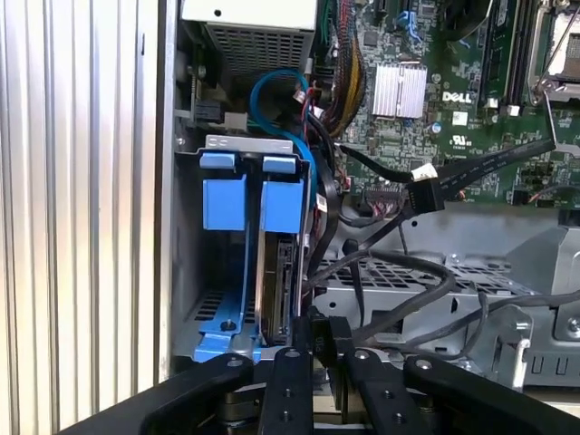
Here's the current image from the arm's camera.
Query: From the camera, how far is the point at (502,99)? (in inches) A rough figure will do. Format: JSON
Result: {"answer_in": 12}
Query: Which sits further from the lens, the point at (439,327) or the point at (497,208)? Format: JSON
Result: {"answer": "point at (497,208)"}
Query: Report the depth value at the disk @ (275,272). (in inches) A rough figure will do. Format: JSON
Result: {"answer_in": 8}
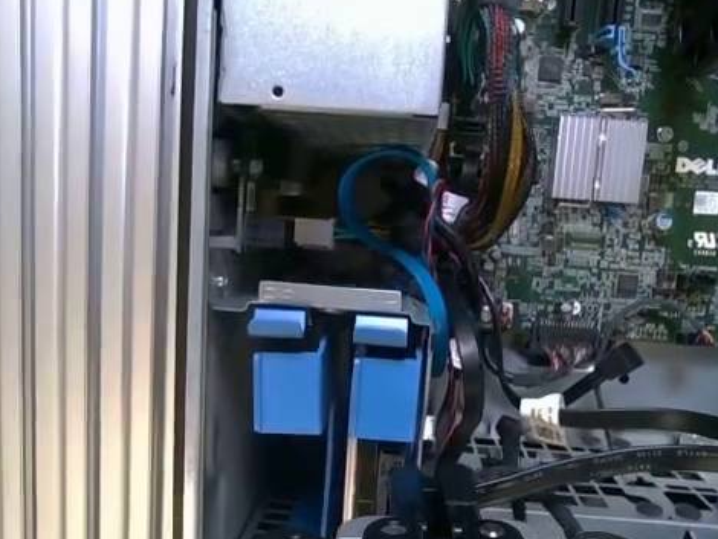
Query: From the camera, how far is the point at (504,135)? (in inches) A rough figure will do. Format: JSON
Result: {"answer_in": 9}
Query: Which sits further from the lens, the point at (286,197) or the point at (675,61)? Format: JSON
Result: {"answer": "point at (675,61)"}
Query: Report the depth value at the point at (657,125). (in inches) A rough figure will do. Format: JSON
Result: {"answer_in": 12}
